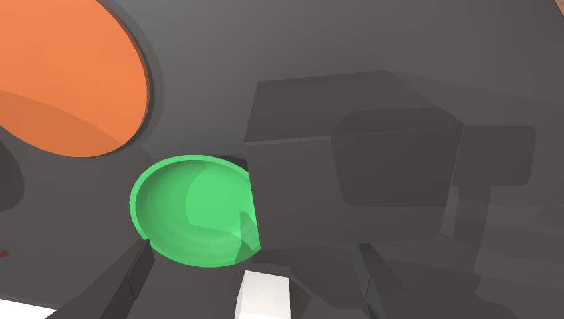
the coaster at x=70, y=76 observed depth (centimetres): 14.2
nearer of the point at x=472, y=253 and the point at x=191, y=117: point at x=191, y=117
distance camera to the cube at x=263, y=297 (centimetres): 19.6
